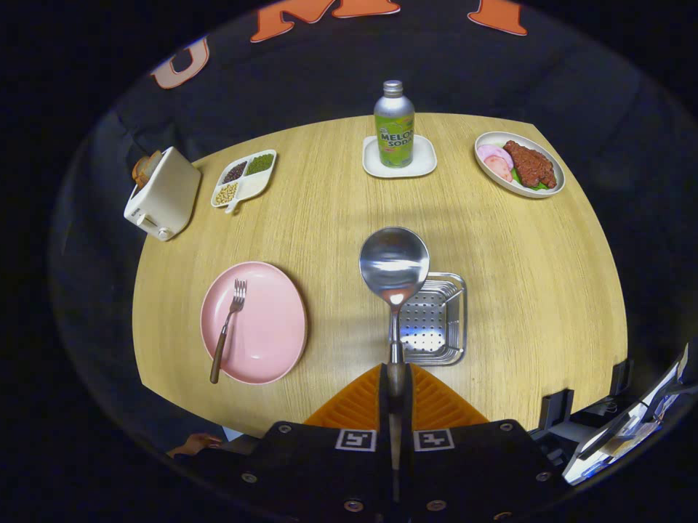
Q1. Please give distance of the wooden table at (x=520, y=276) from the pink plate at (x=253, y=322). Tell me briefly.
A1. It's about 42.1 centimetres.

Q2. What's the depth of point (x=520, y=128) in this frame? Tell me briefly.
A2. About 40.2 centimetres.

Q3. Is the wooden table at (x=520, y=276) less than 10 centimetres from the camera?
A3. no

Q4. Of the two, point (x=411, y=355) and the spoon at (x=394, y=290), which one is farther back? Tell me briefly.
A4. I think point (x=411, y=355).

Q5. Would you say point (x=275, y=219) sits under 20 centimetres away from the camera?
A5. no

Q6. How far does the pink plate at (x=253, y=322) lie from the point of view of this shot? Tell me briefly.
A6. It's 35.0 centimetres away.

